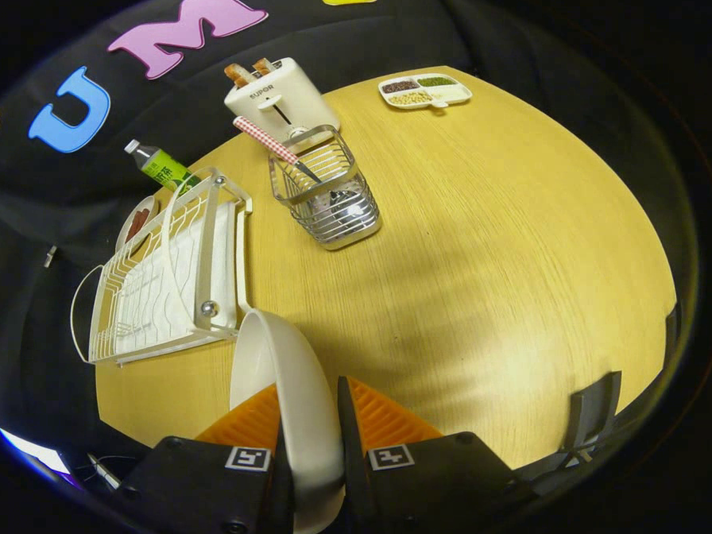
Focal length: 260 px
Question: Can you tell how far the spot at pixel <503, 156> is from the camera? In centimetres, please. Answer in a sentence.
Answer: Along the camera's viewing axis, the spot at pixel <503, 156> is 25.2 cm out.

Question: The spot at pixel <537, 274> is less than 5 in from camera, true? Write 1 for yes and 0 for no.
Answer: 0

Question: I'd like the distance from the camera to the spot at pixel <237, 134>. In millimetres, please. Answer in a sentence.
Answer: The estimated depth of the spot at pixel <237, 134> from the camera is 602 mm.

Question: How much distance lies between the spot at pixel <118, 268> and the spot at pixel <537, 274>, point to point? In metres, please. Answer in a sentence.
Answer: In the real scene, the spot at pixel <118, 268> and the spot at pixel <537, 274> are separated by 0.739 m, point to point.

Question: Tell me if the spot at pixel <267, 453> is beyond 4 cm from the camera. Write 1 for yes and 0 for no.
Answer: 1

